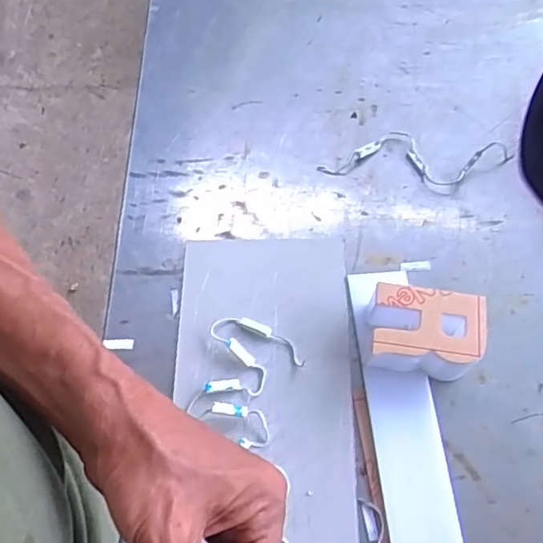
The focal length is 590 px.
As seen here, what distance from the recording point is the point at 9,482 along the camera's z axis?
0.257 m

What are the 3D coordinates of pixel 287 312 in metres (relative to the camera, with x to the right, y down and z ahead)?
(0.013, 0.033, 0.486)

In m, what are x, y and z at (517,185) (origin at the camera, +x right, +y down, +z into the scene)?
(0.224, -0.079, 0.539)

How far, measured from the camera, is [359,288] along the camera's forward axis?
49.4 centimetres

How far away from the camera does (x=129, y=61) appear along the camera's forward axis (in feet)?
5.448

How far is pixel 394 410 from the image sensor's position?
45.3 cm

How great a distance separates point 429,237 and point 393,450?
18.7cm

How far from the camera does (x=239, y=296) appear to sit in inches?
19.43

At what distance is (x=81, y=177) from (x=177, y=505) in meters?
1.369

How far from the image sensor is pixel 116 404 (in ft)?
0.902

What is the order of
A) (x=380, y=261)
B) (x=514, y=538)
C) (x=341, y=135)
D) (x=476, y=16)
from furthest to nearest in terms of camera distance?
(x=476, y=16) > (x=341, y=135) > (x=380, y=261) > (x=514, y=538)

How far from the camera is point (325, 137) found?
56.8 centimetres

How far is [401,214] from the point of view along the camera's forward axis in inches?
20.83

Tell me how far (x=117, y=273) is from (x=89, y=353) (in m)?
0.238

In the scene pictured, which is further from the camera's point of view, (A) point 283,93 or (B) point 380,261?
(A) point 283,93

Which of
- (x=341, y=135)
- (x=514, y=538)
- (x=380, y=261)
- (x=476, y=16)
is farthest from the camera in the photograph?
(x=476, y=16)

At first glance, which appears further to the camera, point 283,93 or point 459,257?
point 283,93

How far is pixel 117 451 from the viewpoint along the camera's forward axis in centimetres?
26.7

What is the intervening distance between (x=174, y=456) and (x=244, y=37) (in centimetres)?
49.3

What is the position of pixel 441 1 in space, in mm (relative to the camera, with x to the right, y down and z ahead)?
(185, -294, 646)

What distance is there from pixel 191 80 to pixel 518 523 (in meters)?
0.489

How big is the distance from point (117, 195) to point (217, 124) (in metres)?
0.908

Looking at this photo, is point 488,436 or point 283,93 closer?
point 488,436
